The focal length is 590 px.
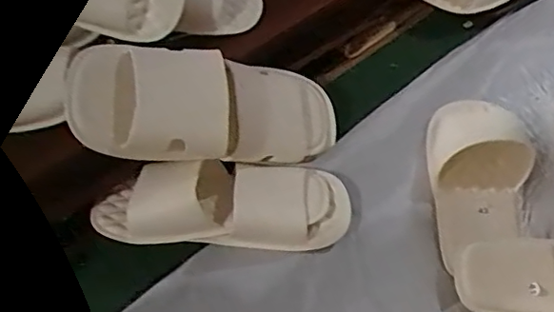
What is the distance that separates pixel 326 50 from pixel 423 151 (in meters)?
0.182

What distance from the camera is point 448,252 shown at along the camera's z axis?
564 millimetres

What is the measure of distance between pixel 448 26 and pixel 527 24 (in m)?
0.101

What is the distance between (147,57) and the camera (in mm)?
577

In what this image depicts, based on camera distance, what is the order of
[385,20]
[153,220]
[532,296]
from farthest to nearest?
1. [385,20]
2. [153,220]
3. [532,296]

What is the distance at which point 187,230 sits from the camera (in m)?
0.579

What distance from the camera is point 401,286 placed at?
0.559 meters

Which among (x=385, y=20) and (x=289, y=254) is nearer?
(x=289, y=254)

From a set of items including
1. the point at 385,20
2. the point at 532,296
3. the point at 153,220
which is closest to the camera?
the point at 532,296

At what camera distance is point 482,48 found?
0.749 metres

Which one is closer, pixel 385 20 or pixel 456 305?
pixel 456 305

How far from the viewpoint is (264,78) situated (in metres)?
0.644

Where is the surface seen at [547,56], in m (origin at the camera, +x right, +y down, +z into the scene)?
(0.340, -0.125, 0.735)

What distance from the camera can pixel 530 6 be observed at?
0.805 metres

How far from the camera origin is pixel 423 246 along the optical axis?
0.578 meters

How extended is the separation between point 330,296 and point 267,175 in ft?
0.460

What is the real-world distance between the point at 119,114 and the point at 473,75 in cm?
43.1

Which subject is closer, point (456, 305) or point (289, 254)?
point (456, 305)

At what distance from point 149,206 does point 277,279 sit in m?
0.145

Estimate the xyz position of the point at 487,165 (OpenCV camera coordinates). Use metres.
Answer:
(0.217, 0.010, 0.603)

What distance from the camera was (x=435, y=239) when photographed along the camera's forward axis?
57.7 cm

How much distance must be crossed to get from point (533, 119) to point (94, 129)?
0.477 m

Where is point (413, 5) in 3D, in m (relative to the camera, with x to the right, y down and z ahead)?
(0.187, -0.207, 0.804)
